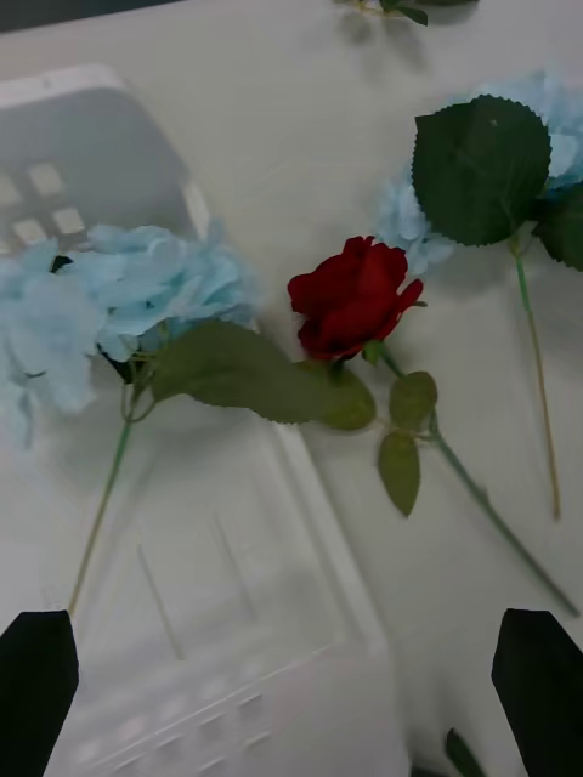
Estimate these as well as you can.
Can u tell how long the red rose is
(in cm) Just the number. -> 8.9
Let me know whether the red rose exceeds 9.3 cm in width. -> No
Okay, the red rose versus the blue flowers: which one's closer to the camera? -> blue flowers
